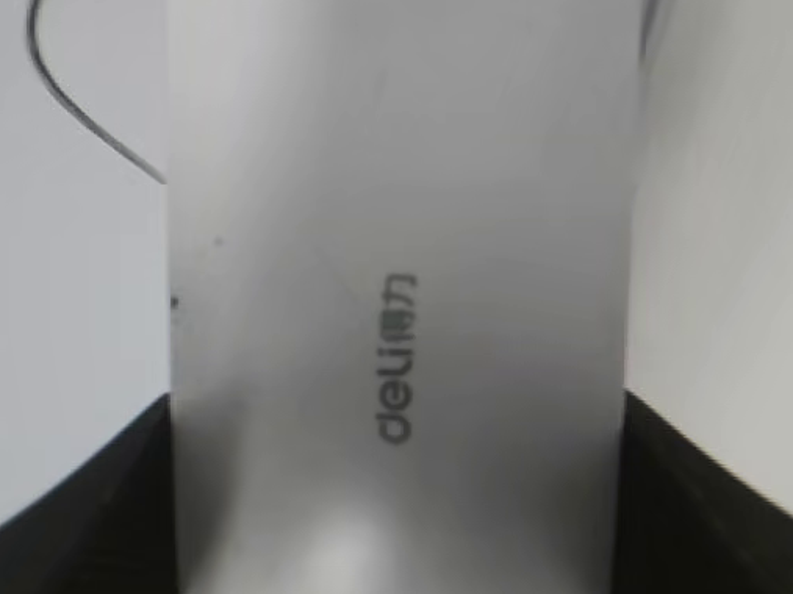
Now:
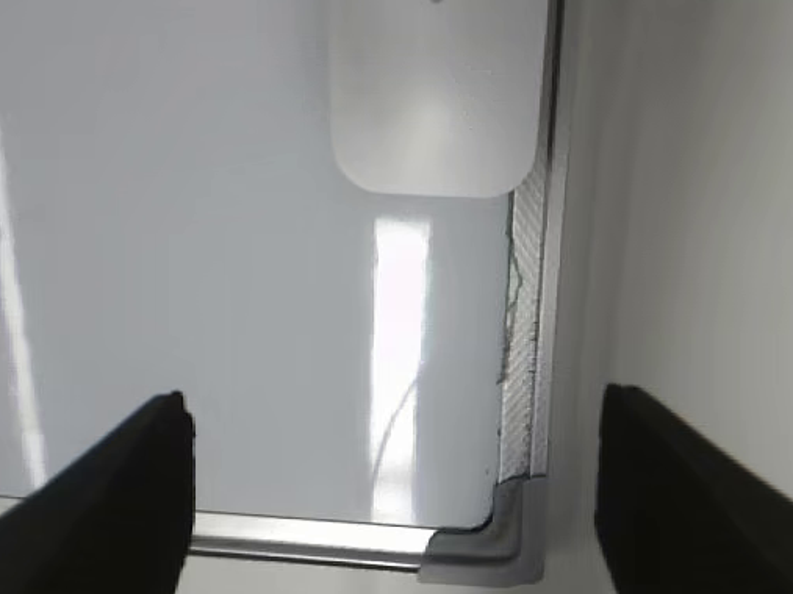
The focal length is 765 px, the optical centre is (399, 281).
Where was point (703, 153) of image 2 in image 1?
hidden
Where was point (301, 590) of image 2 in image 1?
out of view
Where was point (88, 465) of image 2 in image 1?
on the gripper
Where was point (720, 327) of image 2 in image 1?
out of view
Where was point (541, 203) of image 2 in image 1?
hidden
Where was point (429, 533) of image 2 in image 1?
out of view
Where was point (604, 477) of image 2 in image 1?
on the gripper
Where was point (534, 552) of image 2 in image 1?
out of view
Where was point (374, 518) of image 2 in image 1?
out of view
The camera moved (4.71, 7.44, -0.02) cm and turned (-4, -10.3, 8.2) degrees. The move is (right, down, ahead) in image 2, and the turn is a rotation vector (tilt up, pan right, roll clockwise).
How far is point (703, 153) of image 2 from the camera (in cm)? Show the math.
In image 1: hidden, so can't triangulate
Depth ~ 25.4 cm
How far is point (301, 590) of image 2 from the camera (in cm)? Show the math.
In image 1: out of view, so can't triangulate
Depth ~ 31.9 cm
